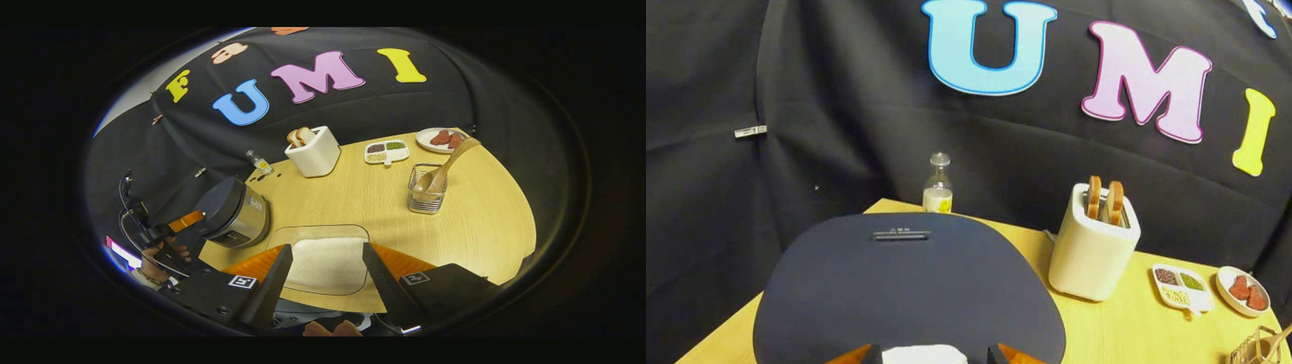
| more distant of point (1111, 339) / the rice cooker at (907, 303) | point (1111, 339) |
| nearest pick (point (923, 40), point (1154, 314)) | point (1154, 314) |
| camera range to point (985, 123) | 75.9 centimetres |
| point (1073, 260) vs point (809, 54) closest | point (1073, 260) |
| distance from camera to point (893, 325) | 16.3 centimetres |
| direct distance the rice cooker at (907, 303)–point (809, 54) | 88.2 centimetres |
| point (1154, 314) ↔ point (893, 325) distance | 52.2 centimetres |
